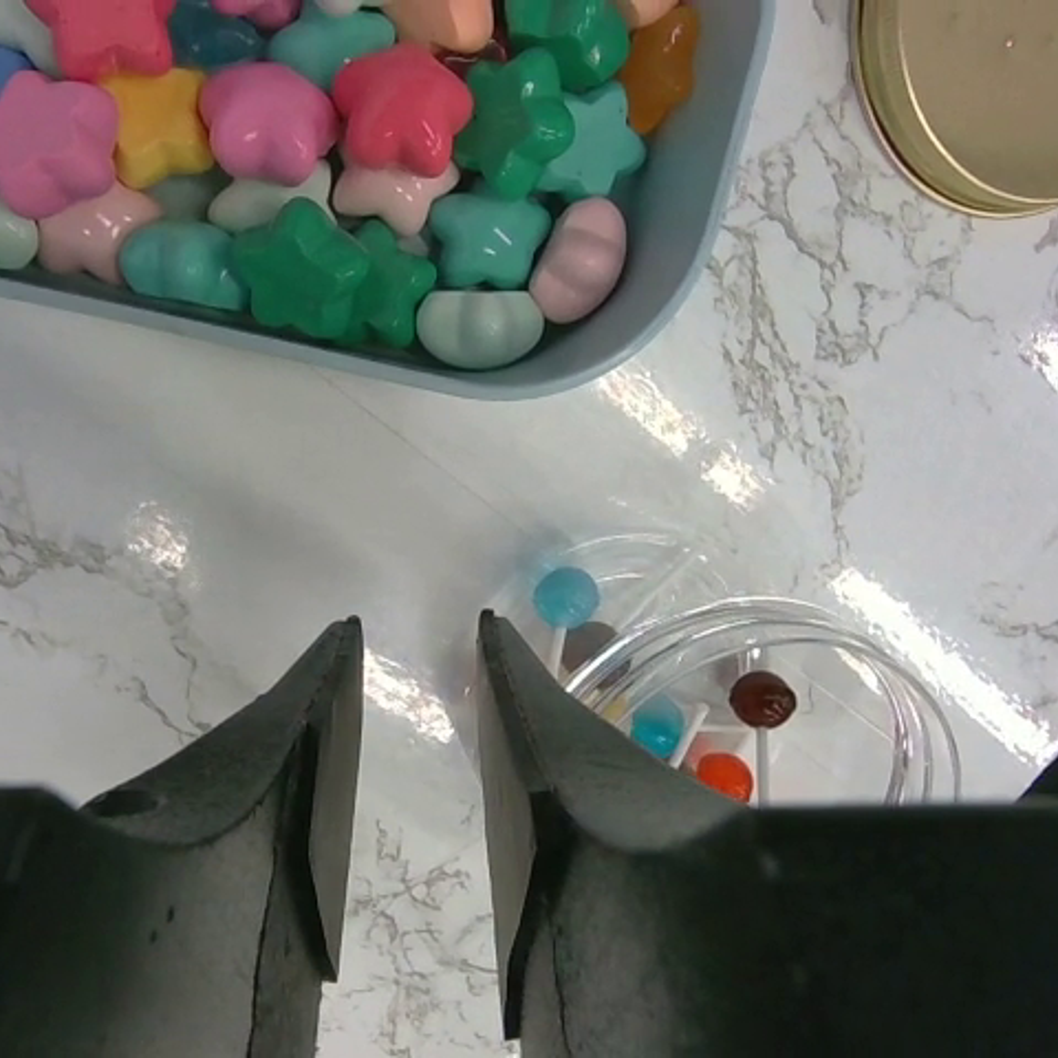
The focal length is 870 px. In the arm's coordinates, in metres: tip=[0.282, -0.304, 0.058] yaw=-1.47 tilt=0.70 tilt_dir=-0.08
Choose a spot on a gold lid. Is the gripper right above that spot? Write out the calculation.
Gold lid: at (1010, 78)
Spot straight below the gripper: (389, 576)
Gap right in the image: about 0.131 m
Gap up in the image: about 0.105 m
Image right, in the arm's axes = (cos(yaw), sin(yaw)) = (cos(-1.47), sin(-1.47)) = (0.101, -0.995)
Image up, in the arm's axes = (-sin(yaw), cos(yaw)) = (0.995, 0.101)
Move = gap right * image right + gap up * image up = 0.131 * (0.101, -0.995) + 0.105 * (0.995, 0.101) = (0.118, -0.120) m
Target = tip + move = (0.282, -0.304) + (0.118, -0.120) = (0.400, -0.424) m
Distance to move = sqrt(0.118^2 + (-0.120)^2) = 0.168 m
Lined up (within 0.02 m)? 0.168 >= 0.02, so no
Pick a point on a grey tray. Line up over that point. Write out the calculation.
Grey tray: at (675, 197)
Spot straight below the gripper: (389, 576)
Gap right in the image: about 0.050 m
Gap up in the image: about 0.076 m
Image right, in the arm's axes = (cos(yaw), sin(yaw)) = (cos(-1.47), sin(-1.47)) = (0.101, -0.995)
Image up, in the arm's axes = (-sin(yaw), cos(yaw)) = (0.995, 0.101)
Move = gap right * image right + gap up * image up = 0.050 * (0.101, -0.995) + 0.076 * (0.995, 0.101) = (0.081, -0.042) m
Target = tip + move = (0.282, -0.304) + (0.081, -0.042) = (0.363, -0.346) m
Distance to move = sqrt(0.081^2 + (-0.042)^2) = 0.091 m
Lined up already (within 0.02 m)? 0.091 >= 0.02, so no
